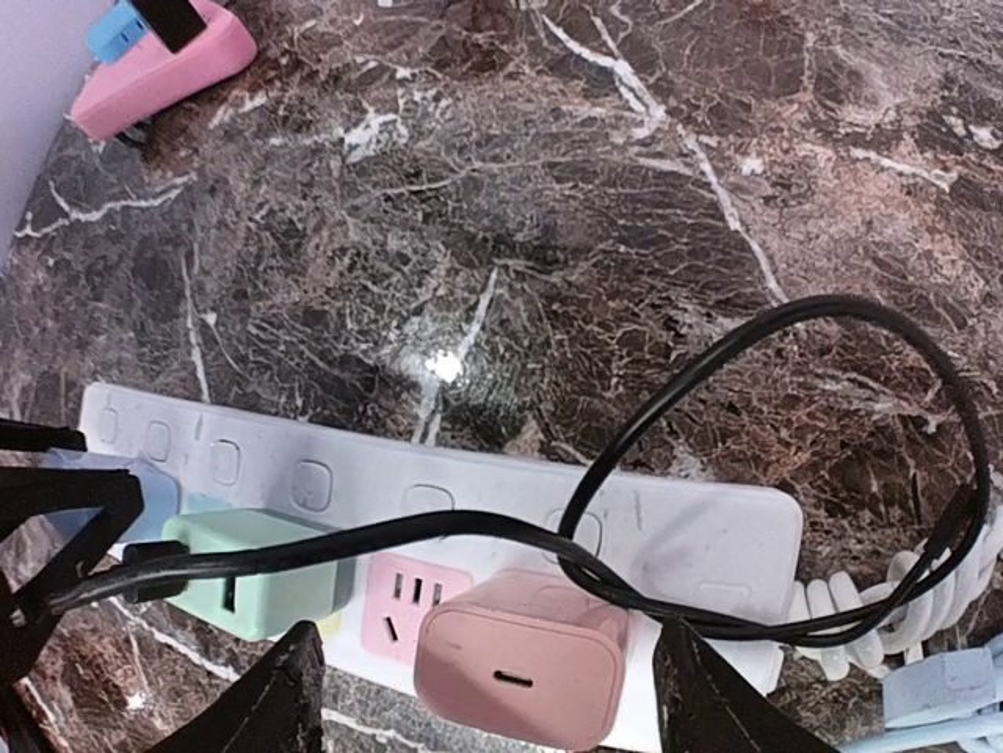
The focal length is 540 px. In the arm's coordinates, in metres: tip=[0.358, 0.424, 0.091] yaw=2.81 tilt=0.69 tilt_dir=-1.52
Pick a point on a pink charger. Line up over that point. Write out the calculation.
Pink charger: at (519, 659)
Spot straight below the gripper: (489, 649)
Error right in the image ≈ 0.006 m
Error up in the image ≈ -0.002 m
Image right, in the arm's axes = (cos(yaw), sin(yaw)) = (cos(2.81), sin(2.81)) = (-0.946, 0.326)
Image up, in the arm's axes = (-sin(yaw), cos(yaw)) = (-0.326, -0.946)
Move = error right * image right + error up * image up = 0.006 * (-0.946, 0.326) + (-0.002) * (-0.326, -0.946) = (-0.005, 0.004) m
Goal = tip + move = (0.358, 0.424) + (-0.005, 0.004) = (0.353, 0.428) m
Distance to move = sqrt((-0.005)^2 + 0.004^2) = 0.006 m
Lined up to begin with (within 0.02 m)? 0.006 < 0.02, so yes
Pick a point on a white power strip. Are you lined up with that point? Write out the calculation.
White power strip: at (489, 485)
Spot straight below the gripper: (489, 649)
Error right in the image ≈ -0.014 m
Error up in the image ≈ 0.031 m
Image right, in the arm's axes = (cos(yaw), sin(yaw)) = (cos(2.81), sin(2.81)) = (-0.946, 0.326)
Image up, in the arm's axes = (-sin(yaw), cos(yaw)) = (-0.326, -0.946)
Move = error right * image right + error up * image up = -0.014 * (-0.946, 0.326) + 0.031 * (-0.326, -0.946) = (0.003, -0.034) m
Goal = tip + move = (0.358, 0.424) + (0.003, -0.034) = (0.361, 0.390) m
Distance to move = sqrt(0.003^2 + (-0.034)^2) = 0.034 m
Lined up (within 0.02 m)? 0.034 >= 0.02, so no
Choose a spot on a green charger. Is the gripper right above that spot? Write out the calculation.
Green charger: at (259, 589)
Spot straight below the gripper: (489, 649)
Error right in the image ≈ -0.058 m
Error up in the image ≈ 0.005 m
Image right, in the arm's axes = (cos(yaw), sin(yaw)) = (cos(2.81), sin(2.81)) = (-0.946, 0.326)
Image up, in the arm's axes = (-sin(yaw), cos(yaw)) = (-0.326, -0.946)
Move = error right * image right + error up * image up = -0.058 * (-0.946, 0.326) + 0.005 * (-0.326, -0.946) = (0.053, -0.024) m
Goal = tip + move = (0.358, 0.424) + (0.053, -0.024) = (0.411, 0.400) m
Distance to move = sqrt(0.053^2 + (-0.024)^2) = 0.058 m
Lined up (within 0.02 m)? 0.058 >= 0.02, so no
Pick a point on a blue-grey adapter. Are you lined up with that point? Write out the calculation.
Blue-grey adapter: at (144, 504)
Spot straight below the gripper: (489, 649)
Error right in the image ≈ -0.145 m
Error up in the image ≈ 0.019 m
Image right, in the arm's axes = (cos(yaw), sin(yaw)) = (cos(2.81), sin(2.81)) = (-0.946, 0.326)
Image up, in the arm's axes = (-sin(yaw), cos(yaw)) = (-0.326, -0.946)
Move = error right * image right + error up * image up = -0.145 * (-0.946, 0.326) + 0.019 * (-0.326, -0.946) = (0.131, -0.065) m
Goal = tip + move = (0.358, 0.424) + (0.131, -0.065) = (0.489, 0.359) m
Distance to move = sqrt(0.131^2 + (-0.065)^2) = 0.146 m
Lined up (within 0.02 m)? 0.146 >= 0.02, so no
